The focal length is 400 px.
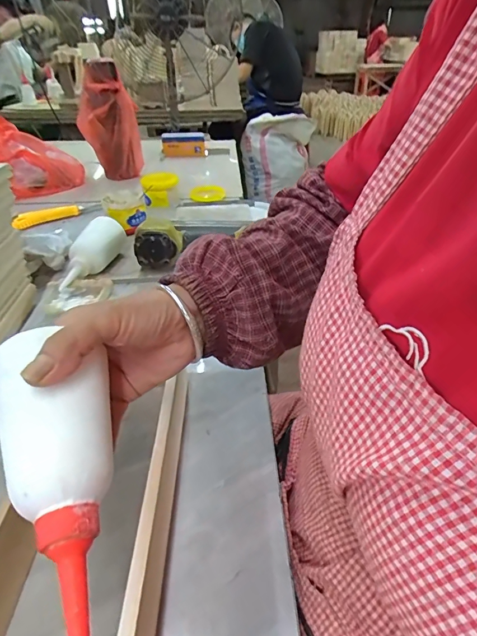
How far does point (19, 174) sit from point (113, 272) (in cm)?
49.1

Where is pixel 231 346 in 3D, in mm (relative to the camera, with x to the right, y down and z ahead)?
(-5, 21, 304)

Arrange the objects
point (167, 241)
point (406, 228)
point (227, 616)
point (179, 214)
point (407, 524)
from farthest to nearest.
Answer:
point (179, 214)
point (167, 241)
point (227, 616)
point (406, 228)
point (407, 524)

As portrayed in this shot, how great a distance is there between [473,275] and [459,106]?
9.7cm

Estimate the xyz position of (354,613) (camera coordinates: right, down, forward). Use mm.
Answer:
(65, 166, 228)

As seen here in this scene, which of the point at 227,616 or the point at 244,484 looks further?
the point at 244,484

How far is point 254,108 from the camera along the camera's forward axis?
2641 millimetres

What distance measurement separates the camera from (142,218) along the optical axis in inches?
29.76

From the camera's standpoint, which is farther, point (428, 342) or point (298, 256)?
point (298, 256)

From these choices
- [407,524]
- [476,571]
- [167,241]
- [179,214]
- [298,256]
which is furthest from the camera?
[179,214]

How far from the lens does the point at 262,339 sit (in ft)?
0.974

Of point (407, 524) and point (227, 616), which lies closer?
point (407, 524)

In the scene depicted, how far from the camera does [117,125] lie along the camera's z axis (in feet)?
3.157

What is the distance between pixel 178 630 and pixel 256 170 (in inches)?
88.40

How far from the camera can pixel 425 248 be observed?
0.523 ft

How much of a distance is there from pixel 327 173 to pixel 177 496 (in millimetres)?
290

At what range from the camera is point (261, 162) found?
87.32 inches

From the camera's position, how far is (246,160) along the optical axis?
222.5 cm

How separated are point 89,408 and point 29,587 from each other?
0.152m

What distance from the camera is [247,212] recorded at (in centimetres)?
86.5

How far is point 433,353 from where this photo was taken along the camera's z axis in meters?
0.141

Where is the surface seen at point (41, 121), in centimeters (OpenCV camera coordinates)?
(-93.5, -93.2, 192.6)

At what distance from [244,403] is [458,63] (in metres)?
0.314
